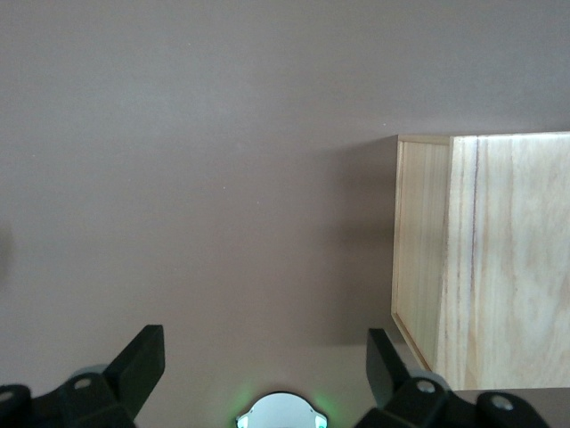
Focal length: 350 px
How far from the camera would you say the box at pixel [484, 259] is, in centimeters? Its depth is about 42.5 centimeters.
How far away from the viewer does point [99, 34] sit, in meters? The camera is 0.562 meters from point [99, 34].
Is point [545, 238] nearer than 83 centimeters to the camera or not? yes
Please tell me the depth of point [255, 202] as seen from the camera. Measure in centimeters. The camera is 62.5 centimeters from point [255, 202].
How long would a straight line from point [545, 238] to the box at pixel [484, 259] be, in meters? About 0.076 meters.
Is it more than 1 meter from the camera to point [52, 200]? no
